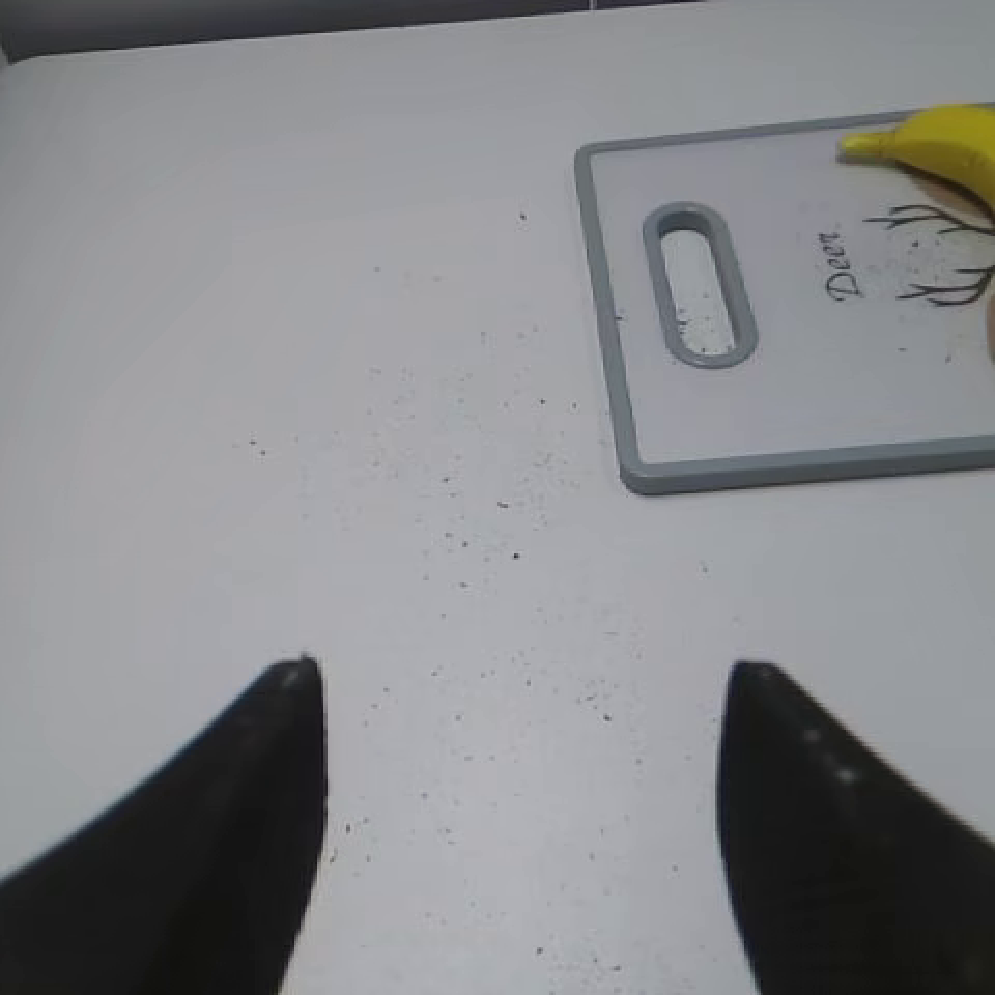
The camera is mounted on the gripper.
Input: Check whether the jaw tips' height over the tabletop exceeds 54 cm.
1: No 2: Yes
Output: 1: No
